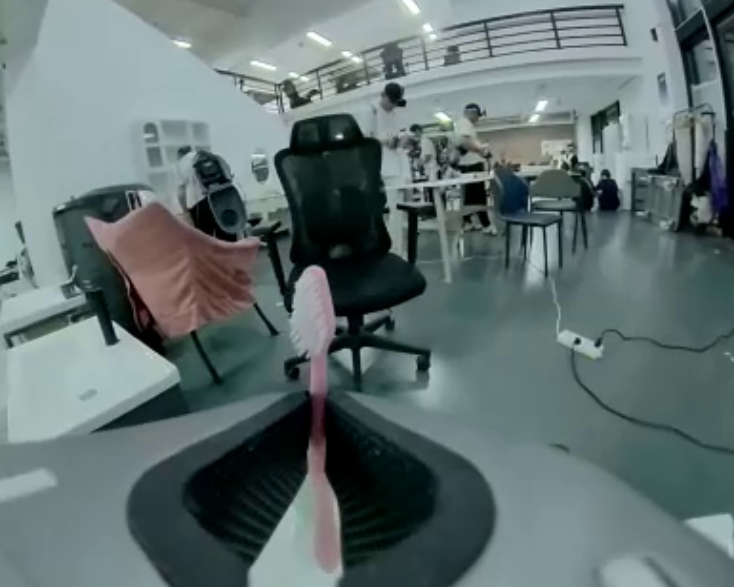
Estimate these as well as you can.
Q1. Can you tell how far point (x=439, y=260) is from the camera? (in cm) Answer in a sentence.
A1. The z-distance from the camera to point (x=439, y=260) is 270.5 cm.

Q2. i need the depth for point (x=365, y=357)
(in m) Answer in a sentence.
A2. From where the picture was taken, point (x=365, y=357) is about 1.433 m away.

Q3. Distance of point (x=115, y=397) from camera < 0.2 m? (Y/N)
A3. N

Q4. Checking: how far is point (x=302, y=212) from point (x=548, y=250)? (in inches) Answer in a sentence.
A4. distance from point (x=302, y=212) to point (x=548, y=250) is roughly 96.8 in

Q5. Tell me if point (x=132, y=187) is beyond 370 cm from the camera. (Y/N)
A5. N

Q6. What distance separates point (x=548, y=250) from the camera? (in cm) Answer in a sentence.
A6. From where the picture was taken, point (x=548, y=250) is about 262.4 cm away.

